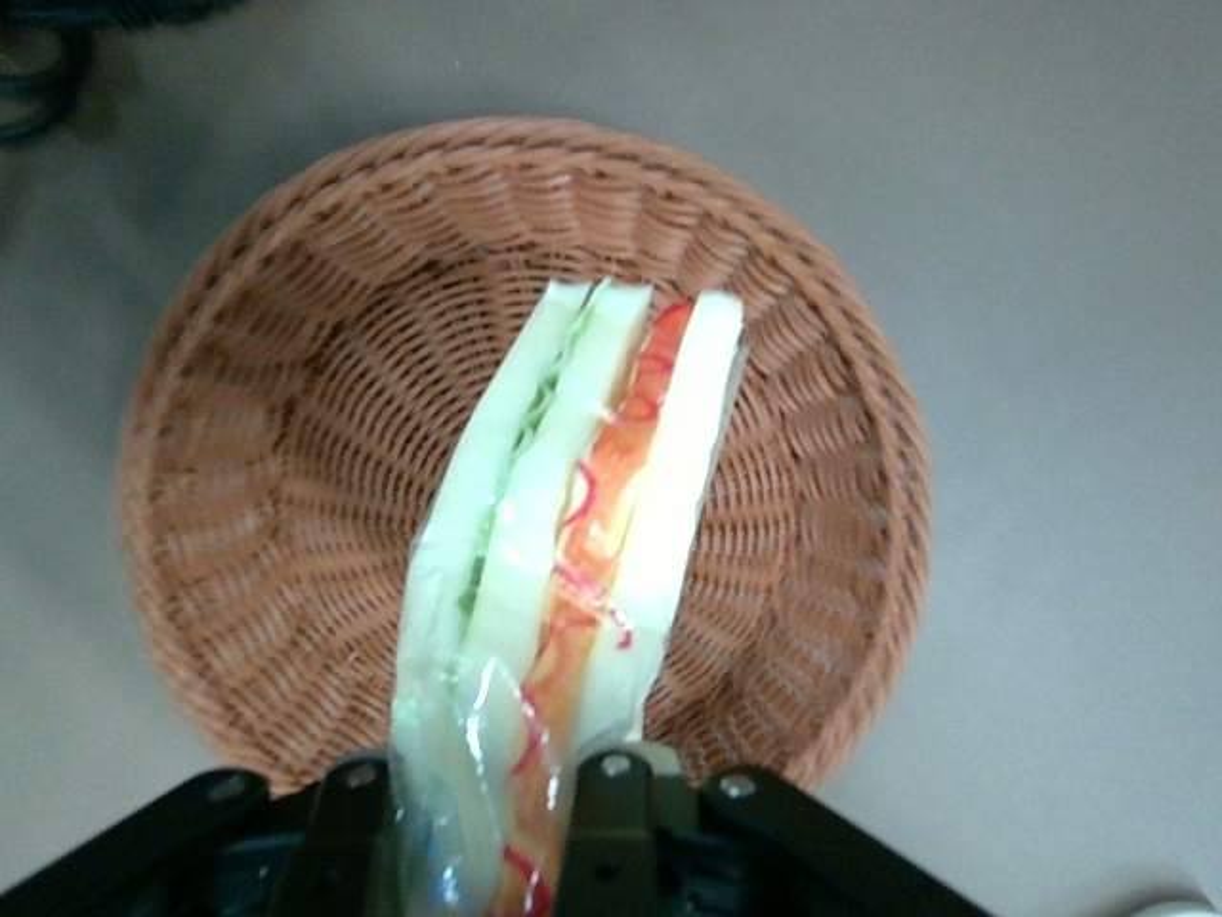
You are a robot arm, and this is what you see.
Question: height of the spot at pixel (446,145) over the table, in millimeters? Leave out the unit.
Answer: 57

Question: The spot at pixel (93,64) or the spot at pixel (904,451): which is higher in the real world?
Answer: spot at pixel (904,451)

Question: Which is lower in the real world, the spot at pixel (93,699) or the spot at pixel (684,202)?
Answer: spot at pixel (93,699)

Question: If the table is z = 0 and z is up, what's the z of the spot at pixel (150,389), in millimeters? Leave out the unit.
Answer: 56

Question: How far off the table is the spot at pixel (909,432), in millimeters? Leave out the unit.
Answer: 59

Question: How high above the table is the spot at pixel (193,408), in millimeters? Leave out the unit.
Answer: 46

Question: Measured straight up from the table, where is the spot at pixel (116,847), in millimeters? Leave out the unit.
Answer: 234

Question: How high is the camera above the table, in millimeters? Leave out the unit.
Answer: 312

